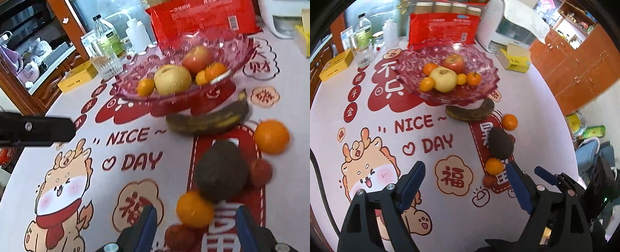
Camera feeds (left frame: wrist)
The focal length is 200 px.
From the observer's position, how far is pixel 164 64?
0.456 meters

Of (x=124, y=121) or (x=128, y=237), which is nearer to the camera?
(x=128, y=237)

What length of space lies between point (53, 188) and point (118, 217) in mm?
200

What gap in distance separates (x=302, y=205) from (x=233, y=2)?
0.495 m

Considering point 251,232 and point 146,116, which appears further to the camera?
point 146,116

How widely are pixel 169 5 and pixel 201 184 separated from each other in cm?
46.1

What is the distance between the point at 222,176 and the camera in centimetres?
17.9

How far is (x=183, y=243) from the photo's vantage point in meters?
0.172

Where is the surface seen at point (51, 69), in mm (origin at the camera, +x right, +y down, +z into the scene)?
(-904, -506, 1502)

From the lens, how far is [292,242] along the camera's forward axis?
0.136 metres

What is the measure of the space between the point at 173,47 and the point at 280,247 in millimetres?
469

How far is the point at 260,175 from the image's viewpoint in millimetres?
184

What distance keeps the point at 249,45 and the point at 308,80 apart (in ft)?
0.417

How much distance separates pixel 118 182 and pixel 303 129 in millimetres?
284

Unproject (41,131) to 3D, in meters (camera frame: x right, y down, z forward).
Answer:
(-0.076, 0.001, 0.116)

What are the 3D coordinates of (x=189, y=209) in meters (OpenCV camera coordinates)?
(0.033, 0.082, 0.182)

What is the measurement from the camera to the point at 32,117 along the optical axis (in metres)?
0.118

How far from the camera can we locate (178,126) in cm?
28.7

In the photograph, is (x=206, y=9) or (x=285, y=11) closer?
(x=285, y=11)

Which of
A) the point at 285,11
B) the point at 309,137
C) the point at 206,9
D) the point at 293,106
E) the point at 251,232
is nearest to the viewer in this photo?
the point at 251,232

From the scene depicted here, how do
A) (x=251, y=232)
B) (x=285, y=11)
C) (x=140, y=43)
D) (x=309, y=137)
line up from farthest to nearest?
(x=140, y=43) → (x=285, y=11) → (x=309, y=137) → (x=251, y=232)

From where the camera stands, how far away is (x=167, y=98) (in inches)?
10.76

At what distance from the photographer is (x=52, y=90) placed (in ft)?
4.976
